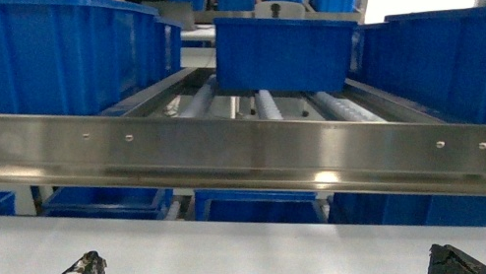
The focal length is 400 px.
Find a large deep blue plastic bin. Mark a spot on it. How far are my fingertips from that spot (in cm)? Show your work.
Where the fingertips would meet: pixel (270, 263), depth: about 10.0 cm
Large deep blue plastic bin: pixel (263, 53), depth: about 96.9 cm
Forward = object depth - fingertip depth = 96.9 - 10.0 = 86.9 cm
Right of the fingertips: about 5.7 cm
Down from the fingertips: about -31.3 cm
Distance = sqrt(forward^2 + right^2 + down^2) = sqrt(86.9^2 + 5.7^2 + (-31.3)^2) = 92.5 cm
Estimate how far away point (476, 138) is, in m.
0.512
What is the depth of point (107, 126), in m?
0.513
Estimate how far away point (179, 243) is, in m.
0.566
